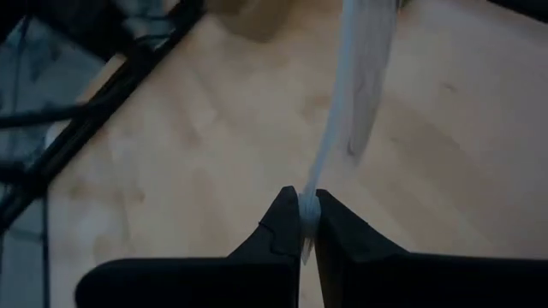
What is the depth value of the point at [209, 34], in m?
roughly 0.494 m
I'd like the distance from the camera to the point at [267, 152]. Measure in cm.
roughly 34.1 cm
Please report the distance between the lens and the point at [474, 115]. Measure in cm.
roughly 24.4 cm
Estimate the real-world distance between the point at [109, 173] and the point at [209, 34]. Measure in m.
roughly 0.307 m
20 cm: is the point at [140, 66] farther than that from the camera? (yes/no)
yes
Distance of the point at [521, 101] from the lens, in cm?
roughly 23.1 cm
